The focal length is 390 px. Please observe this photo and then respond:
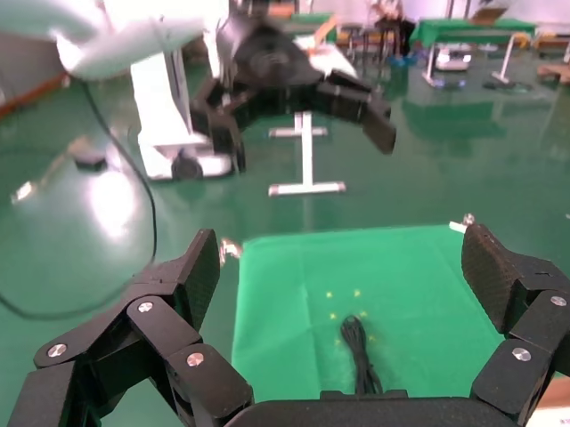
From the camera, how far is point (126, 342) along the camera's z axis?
0.098m

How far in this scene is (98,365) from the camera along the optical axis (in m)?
0.092

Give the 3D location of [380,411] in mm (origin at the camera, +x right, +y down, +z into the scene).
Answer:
(16, 34, 64)

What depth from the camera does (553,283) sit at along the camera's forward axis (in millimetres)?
103

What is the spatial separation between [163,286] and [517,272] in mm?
102

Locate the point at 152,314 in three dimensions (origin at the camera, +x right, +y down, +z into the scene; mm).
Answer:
(-33, 25, 98)

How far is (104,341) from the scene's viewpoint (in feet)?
0.314

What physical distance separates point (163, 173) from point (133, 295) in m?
1.156

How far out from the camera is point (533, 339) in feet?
0.262

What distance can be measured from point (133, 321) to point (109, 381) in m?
0.015

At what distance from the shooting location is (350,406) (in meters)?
0.065

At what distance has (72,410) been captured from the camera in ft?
0.258

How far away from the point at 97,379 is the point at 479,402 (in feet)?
0.271

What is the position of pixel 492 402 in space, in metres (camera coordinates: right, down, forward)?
(0.036, 0.033, 0.065)

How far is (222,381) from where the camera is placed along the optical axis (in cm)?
7.6

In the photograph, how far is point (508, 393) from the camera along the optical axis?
2.61 inches
